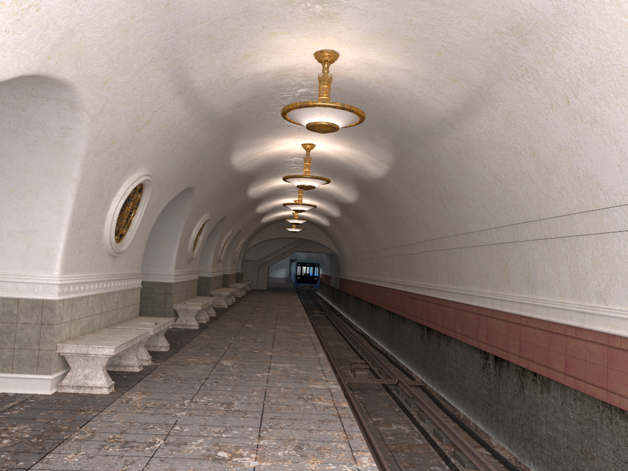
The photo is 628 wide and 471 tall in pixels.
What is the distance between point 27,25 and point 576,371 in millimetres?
6000

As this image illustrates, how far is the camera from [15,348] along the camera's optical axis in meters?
5.65

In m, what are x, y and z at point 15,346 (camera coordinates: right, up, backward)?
(-3.11, -1.15, -5.65)

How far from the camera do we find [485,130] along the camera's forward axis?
6.65 meters

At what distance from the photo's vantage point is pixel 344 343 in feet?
62.6

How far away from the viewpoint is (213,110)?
7547mm

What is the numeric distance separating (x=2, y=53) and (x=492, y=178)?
5.86 m

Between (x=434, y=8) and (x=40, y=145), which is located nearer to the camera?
(x=434, y=8)

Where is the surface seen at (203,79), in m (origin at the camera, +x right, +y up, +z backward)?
(-1.29, 1.82, -6.35)

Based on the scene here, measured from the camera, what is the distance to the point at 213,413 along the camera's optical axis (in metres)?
5.24

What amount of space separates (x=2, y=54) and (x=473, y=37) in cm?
396

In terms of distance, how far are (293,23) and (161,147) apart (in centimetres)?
271

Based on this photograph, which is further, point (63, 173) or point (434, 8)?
point (63, 173)

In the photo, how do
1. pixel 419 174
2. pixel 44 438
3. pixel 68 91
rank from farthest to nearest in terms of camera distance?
pixel 419 174, pixel 68 91, pixel 44 438

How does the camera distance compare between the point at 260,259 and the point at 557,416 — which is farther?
the point at 260,259

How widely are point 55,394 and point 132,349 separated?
1.43 metres

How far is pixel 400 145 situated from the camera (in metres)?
9.28

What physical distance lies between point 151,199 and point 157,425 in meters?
4.40

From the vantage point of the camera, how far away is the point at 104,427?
15.2ft

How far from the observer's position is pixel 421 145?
8.62 metres

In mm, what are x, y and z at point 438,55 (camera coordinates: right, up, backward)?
(1328, 1925, -5817)

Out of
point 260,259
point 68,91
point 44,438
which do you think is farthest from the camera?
point 260,259

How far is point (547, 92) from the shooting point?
5118mm
